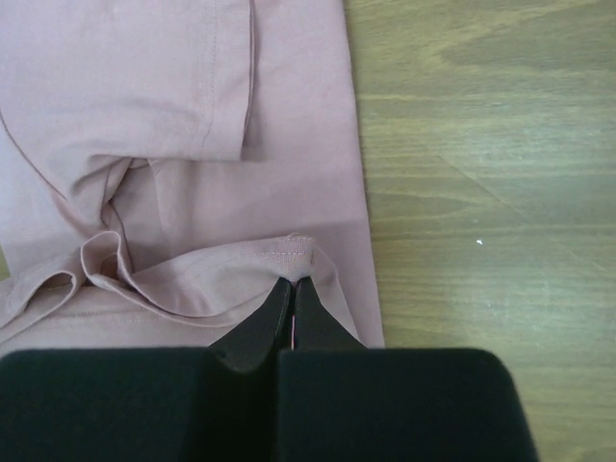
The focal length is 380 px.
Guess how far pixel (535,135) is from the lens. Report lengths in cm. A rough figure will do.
18
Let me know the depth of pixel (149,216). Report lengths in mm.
225
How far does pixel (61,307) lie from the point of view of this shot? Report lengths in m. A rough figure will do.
0.19
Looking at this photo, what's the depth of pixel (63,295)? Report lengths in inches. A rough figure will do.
8
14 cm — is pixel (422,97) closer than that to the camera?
Nope
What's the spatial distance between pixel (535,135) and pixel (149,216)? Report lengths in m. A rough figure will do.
0.21
